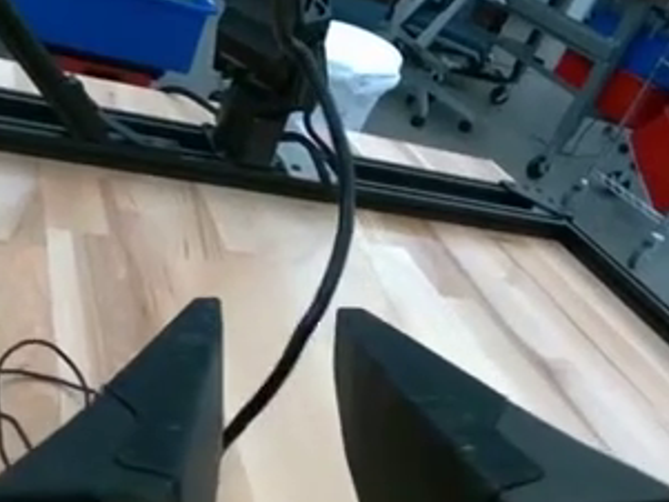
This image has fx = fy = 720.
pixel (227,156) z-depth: 600 mm
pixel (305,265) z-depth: 546 mm
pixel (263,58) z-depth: 539 mm
